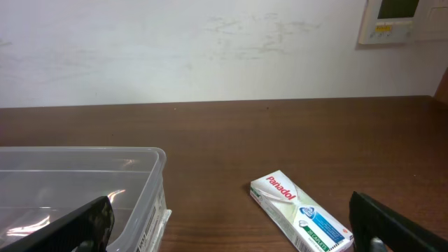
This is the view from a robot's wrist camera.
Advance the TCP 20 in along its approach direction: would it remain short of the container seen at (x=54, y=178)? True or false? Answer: false
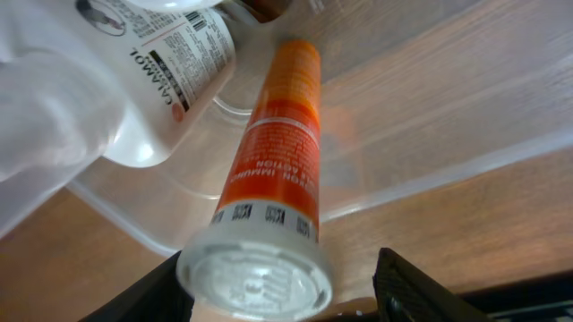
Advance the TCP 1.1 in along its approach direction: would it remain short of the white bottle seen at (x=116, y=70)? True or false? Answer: false
